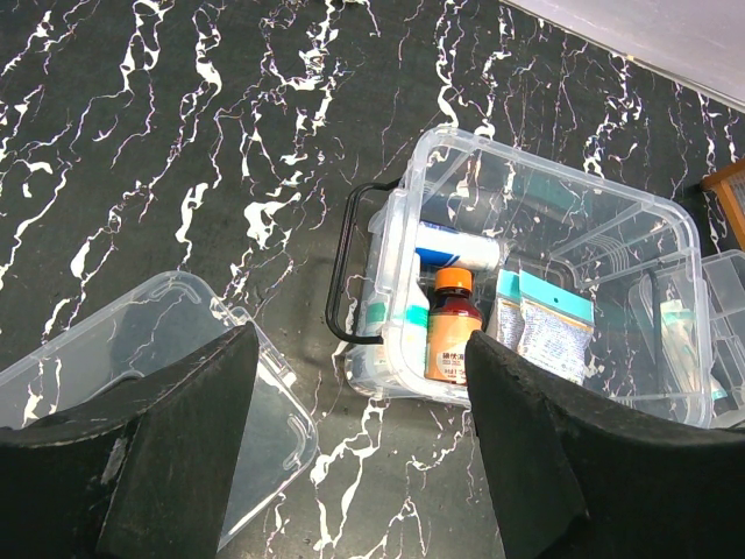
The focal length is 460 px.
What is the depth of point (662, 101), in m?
0.535
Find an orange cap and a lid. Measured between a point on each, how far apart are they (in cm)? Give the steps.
Orange cap: pixel (448, 276), depth ≈ 35.6 cm
Lid: pixel (171, 315), depth ≈ 32.5 cm
Difference in the image plane ≈ 20.5 cm
Depth difference = 35.6 - 32.5 = 3.1 cm
Straight-line distance = √(difference in the image plane² + depth difference²) = √(20.5² + 3.1²) = 20.7 cm
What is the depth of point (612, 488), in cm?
6.1
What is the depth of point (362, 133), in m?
0.410
